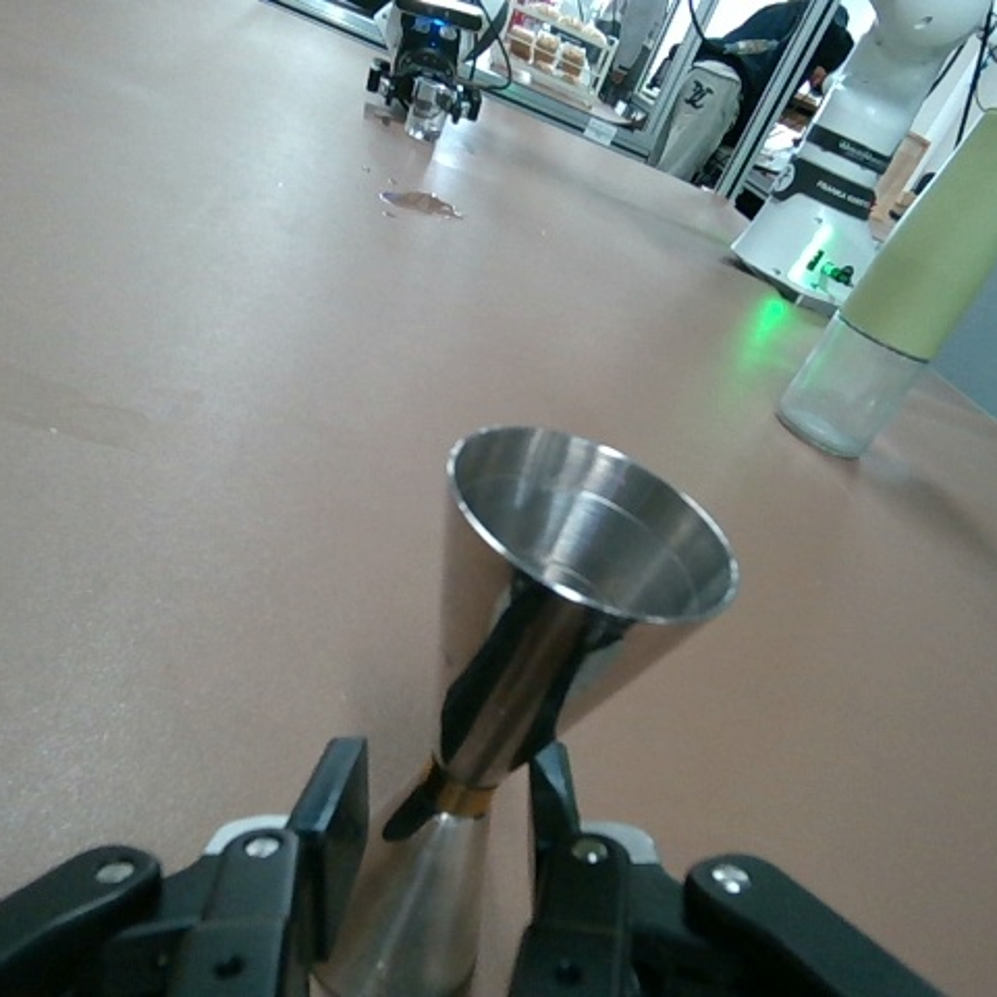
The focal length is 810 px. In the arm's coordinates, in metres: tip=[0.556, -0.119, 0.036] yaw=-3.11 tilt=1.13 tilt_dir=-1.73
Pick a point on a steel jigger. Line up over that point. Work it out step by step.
Steel jigger: at (543, 688)
Going straight down, the gripper lands at: (446, 811)
Error right in the picture ≈ -0.003 m
Error up in the picture ≈ -0.019 m, after correcting for the viewing angle (in raw pixels, the point is above the landing spot)
Picture right, in the arm's axes = (cos(yaw), sin(yaw)) = (cos(-3.11), sin(-3.11)) = (-1.000, -0.032)
Picture up, in the arm's axes = (-sin(yaw), cos(yaw)) = (0.032, -1.000)
Move = error right × picture right + error up × picture up = -0.003 × (-1.000, -0.032) + (-0.019) × (0.032, -1.000) = (0.002, 0.019) m
Goal = tip + move = (0.556, -0.119) + (0.002, 0.019) = (0.558, -0.100) m
Distance to move = √(0.002² + 0.019²) = 0.019 m
Lined up before the move (within 0.02 m)? 0.019 < 0.02, so yes
